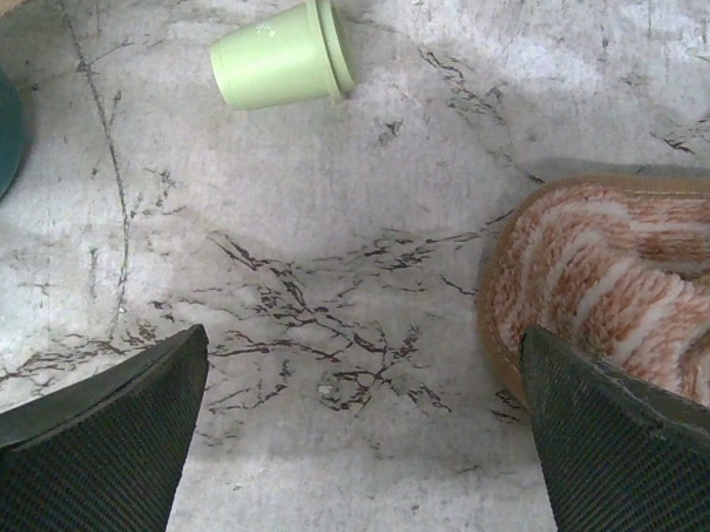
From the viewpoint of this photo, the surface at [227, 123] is 20 centimetres away.
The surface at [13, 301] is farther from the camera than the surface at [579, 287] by 4 centimetres.
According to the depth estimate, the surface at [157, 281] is 18 centimetres from the camera.
